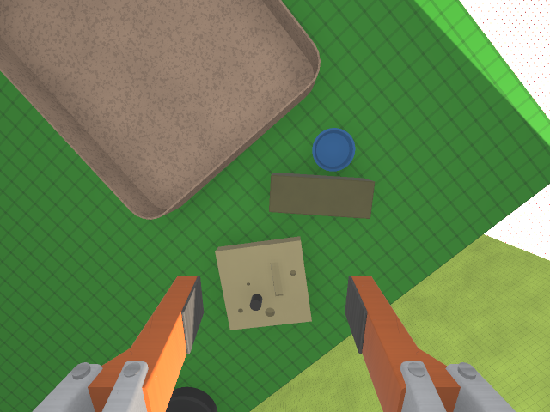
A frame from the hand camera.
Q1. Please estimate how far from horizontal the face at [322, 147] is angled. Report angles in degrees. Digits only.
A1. 1

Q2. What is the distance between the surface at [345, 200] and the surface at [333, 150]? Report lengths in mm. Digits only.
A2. 77

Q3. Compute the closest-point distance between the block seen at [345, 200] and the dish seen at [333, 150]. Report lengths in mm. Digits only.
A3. 6

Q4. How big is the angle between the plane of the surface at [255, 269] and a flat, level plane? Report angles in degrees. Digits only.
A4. 0

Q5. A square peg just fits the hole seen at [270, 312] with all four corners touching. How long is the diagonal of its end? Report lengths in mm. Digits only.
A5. 14

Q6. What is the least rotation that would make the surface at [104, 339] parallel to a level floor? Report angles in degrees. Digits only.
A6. 0

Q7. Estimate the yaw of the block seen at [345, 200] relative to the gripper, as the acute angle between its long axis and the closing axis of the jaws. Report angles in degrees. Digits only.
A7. 3

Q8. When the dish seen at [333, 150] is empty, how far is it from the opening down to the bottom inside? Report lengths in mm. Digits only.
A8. 7

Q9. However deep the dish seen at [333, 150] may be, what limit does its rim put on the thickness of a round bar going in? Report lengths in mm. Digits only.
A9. 49

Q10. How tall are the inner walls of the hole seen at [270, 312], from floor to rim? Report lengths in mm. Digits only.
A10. 10

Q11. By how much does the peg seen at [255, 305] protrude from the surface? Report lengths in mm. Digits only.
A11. 17

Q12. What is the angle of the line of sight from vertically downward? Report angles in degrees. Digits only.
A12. 10

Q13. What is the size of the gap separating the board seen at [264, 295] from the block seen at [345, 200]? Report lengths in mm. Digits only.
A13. 42

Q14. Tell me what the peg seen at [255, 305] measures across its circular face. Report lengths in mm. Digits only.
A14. 15

